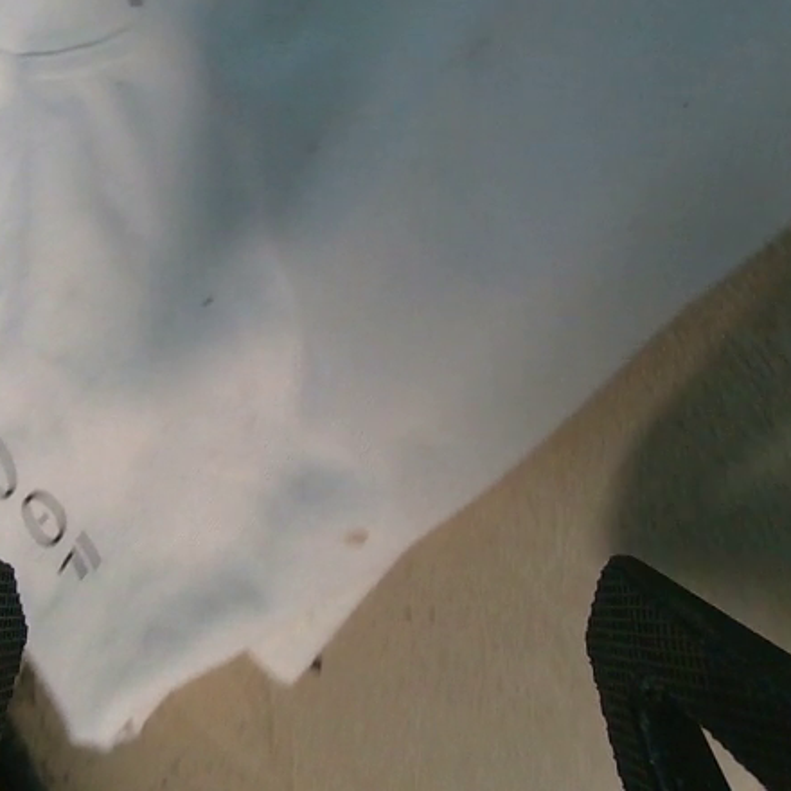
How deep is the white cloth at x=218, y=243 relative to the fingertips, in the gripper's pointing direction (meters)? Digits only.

0.062

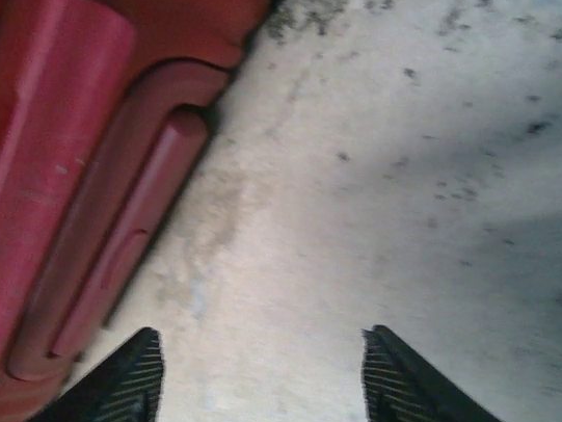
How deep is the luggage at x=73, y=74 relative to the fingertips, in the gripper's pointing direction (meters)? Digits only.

0.065

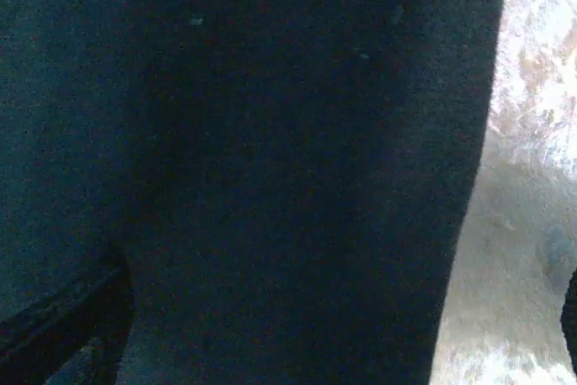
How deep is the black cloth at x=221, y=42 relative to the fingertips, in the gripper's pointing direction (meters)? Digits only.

0.026

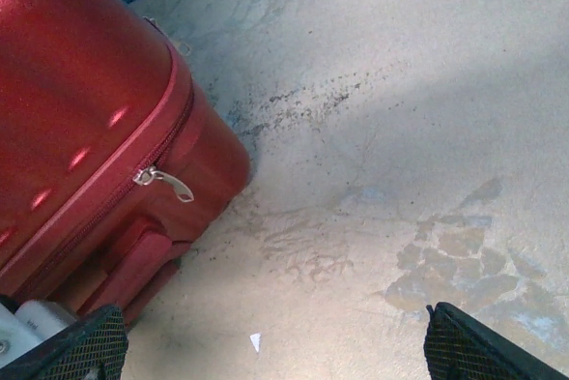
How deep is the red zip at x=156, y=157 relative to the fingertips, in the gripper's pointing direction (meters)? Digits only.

0.141

